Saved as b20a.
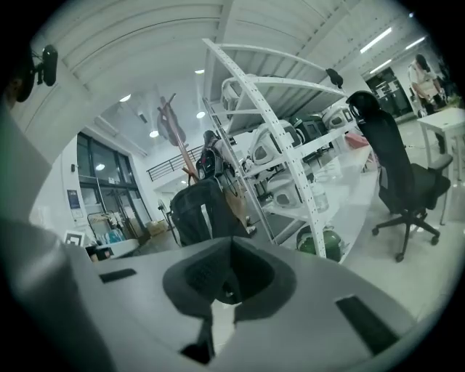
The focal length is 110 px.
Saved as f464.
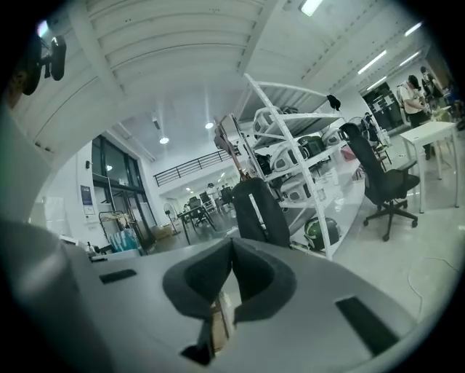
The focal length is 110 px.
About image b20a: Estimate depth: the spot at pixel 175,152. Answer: 5.77 m
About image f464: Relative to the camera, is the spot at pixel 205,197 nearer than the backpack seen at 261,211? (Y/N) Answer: N
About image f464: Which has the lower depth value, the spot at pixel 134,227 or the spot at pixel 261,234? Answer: the spot at pixel 261,234
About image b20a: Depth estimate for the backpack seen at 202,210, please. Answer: 0.50 m
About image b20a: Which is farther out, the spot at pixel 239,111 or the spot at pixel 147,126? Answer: the spot at pixel 147,126
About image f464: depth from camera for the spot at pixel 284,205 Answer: 1.15 m
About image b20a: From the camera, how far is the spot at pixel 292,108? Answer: 0.94 m
